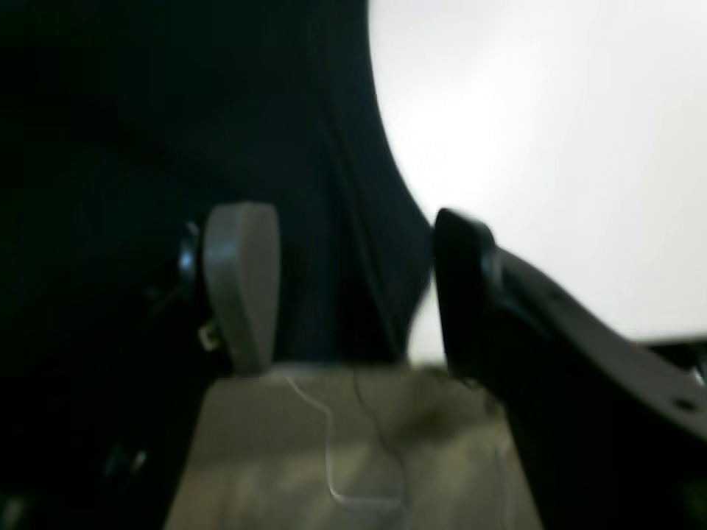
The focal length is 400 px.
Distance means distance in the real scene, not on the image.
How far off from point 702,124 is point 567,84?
3.81 inches

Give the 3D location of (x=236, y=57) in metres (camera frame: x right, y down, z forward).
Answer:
(-0.043, -0.077, 0.149)

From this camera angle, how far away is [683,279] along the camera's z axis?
231 mm

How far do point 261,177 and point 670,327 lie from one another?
24.2cm

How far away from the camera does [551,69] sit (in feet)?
0.613

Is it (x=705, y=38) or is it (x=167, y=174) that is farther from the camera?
(x=705, y=38)

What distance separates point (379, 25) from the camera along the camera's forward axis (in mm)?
161

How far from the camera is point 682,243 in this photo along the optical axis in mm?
227

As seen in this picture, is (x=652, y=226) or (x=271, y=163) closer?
(x=271, y=163)

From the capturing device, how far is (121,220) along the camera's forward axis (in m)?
0.132

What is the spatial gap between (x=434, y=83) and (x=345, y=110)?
42 millimetres

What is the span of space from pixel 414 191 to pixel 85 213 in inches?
4.81

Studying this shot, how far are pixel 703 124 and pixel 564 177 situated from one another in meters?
0.099

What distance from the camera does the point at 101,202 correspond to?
0.130 metres

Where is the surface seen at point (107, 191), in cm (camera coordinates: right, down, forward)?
(-7.9, -2.4, 13.0)

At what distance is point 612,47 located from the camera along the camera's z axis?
0.195 metres

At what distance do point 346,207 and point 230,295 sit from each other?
8.0 centimetres

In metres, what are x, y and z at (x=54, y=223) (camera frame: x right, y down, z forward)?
(-0.095, -0.013, 0.127)

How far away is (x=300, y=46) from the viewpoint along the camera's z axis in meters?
0.154

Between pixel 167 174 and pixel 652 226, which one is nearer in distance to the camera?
pixel 167 174

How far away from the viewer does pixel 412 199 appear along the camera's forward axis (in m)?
0.173
